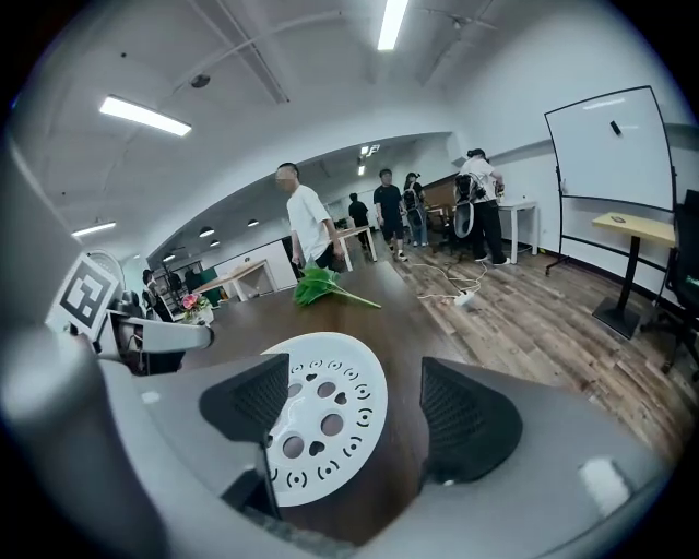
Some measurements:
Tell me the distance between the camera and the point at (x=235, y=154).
Approximately 2.173 m.
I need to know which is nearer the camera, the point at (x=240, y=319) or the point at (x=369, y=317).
The nearer one is the point at (x=369, y=317).
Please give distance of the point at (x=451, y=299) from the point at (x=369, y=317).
roughly 1.438 m
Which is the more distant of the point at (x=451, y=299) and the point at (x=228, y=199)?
It's the point at (x=228, y=199).
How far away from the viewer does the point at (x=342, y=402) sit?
Looks like 0.174 m.
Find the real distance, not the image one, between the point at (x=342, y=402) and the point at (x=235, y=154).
Just about 3.710 m.
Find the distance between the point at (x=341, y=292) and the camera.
0.439 m.
